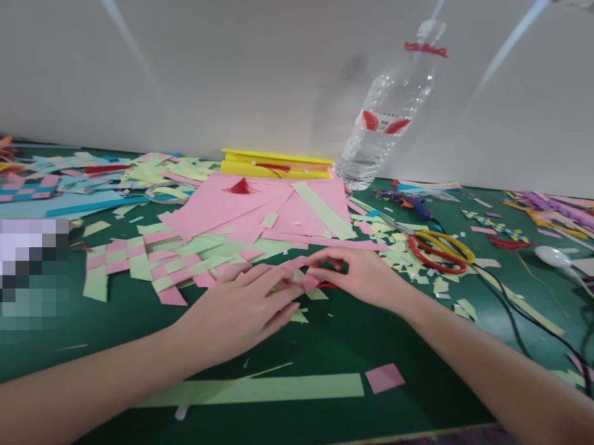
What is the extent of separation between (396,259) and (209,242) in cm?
29.3

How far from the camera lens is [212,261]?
0.262m

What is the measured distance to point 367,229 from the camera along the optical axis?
361 mm

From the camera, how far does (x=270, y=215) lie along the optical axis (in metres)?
0.352

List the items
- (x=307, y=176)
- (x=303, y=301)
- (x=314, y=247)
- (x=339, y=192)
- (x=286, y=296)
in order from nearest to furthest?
(x=286, y=296) < (x=303, y=301) < (x=314, y=247) < (x=339, y=192) < (x=307, y=176)

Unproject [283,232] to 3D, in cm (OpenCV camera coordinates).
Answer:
(-2.2, 2.2, 32.5)

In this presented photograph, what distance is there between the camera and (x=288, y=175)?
465 millimetres

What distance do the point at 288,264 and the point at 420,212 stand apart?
32.0 cm

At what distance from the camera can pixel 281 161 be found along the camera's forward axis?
0.461m

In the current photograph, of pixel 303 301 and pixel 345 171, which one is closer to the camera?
pixel 303 301

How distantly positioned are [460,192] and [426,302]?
21.22 inches

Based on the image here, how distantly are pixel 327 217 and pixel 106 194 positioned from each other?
1.298 ft

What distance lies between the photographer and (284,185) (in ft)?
1.418

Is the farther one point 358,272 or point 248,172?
point 248,172

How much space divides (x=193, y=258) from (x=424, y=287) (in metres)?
0.329

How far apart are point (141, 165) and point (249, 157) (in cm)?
22.3

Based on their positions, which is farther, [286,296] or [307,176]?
[307,176]

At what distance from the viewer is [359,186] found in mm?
471

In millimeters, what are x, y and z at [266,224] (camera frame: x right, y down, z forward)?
(-51, 5, 333)

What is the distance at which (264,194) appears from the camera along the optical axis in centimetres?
39.5

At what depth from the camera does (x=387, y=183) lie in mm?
530

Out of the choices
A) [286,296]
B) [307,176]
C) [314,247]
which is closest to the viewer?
[286,296]

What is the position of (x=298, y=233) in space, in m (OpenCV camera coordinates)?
(0.003, 0.025, 0.328)
